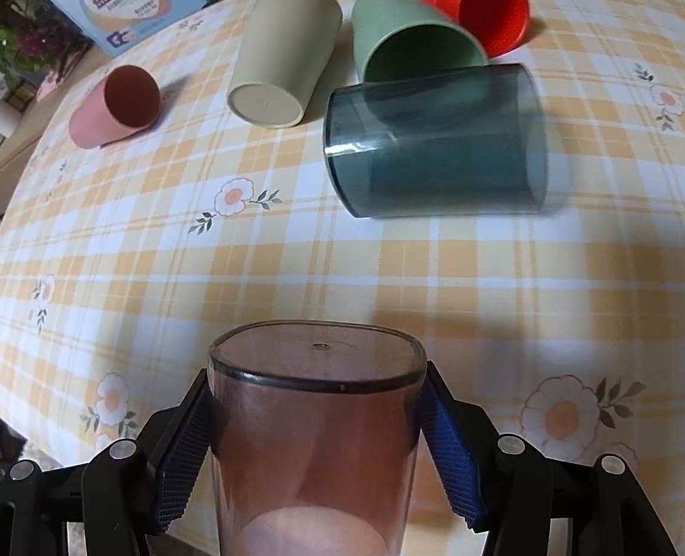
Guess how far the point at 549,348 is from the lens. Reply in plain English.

The camera is 14.6 cm from the point at 549,348.

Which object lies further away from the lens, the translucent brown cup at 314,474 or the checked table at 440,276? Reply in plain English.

Probably the checked table.

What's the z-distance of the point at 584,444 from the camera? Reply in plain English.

About 12.5 cm from the camera.

